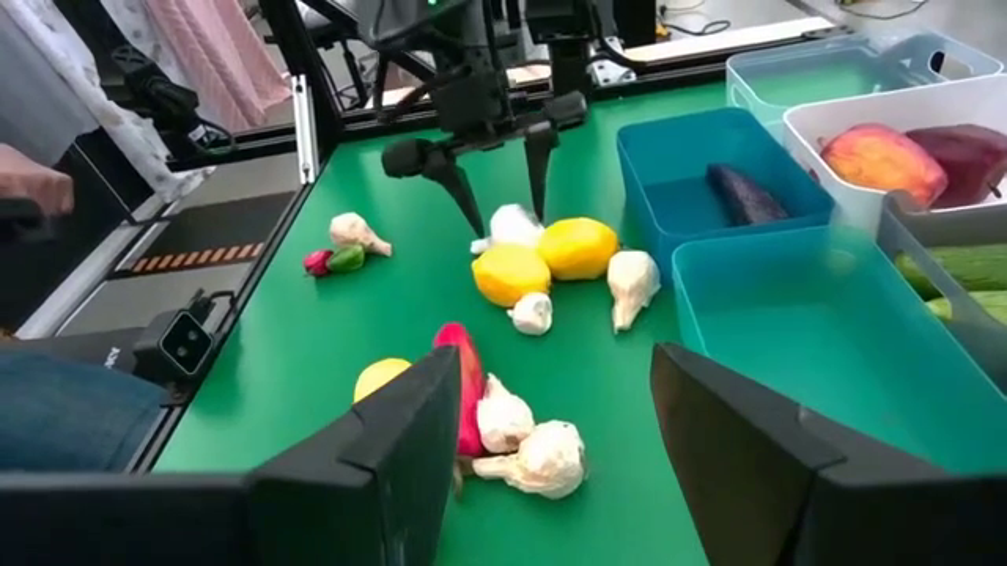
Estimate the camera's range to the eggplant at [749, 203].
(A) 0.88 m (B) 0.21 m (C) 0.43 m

C

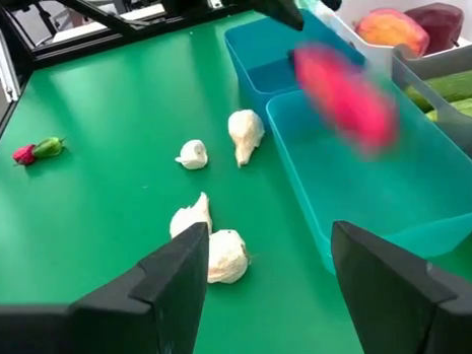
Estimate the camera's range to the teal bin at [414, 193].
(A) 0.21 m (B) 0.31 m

B

